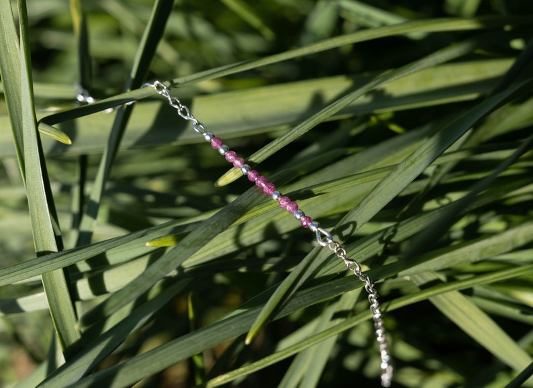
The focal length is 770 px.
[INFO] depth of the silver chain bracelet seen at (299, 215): 166 mm
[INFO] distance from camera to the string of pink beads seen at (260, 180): 161 mm
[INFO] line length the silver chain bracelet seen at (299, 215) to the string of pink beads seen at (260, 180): 12 mm
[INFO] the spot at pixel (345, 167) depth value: 185 mm
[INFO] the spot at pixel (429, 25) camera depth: 187 mm
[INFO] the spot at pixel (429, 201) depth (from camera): 186 mm
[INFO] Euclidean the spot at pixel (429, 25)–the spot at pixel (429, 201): 43 mm
